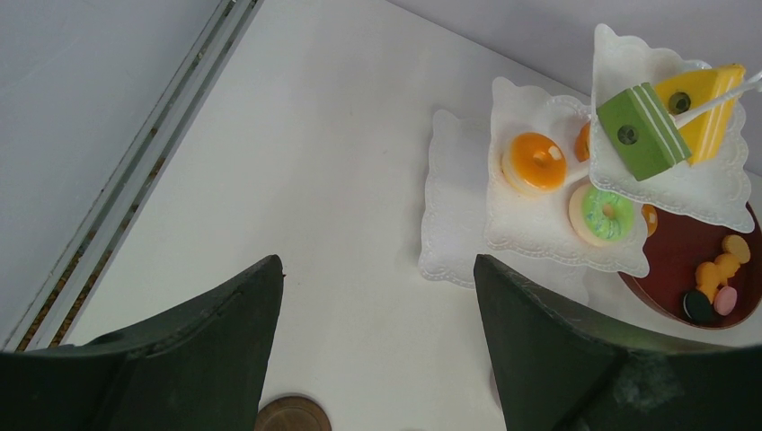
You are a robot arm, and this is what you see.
distance camera to the orange doughnut at (533, 162) (inches):
15.3
the dark red tray at (684, 244) depth from viewpoint (inches):
24.0
gripper opening for the orange doughnut at (533, 162) (inches):
2.5
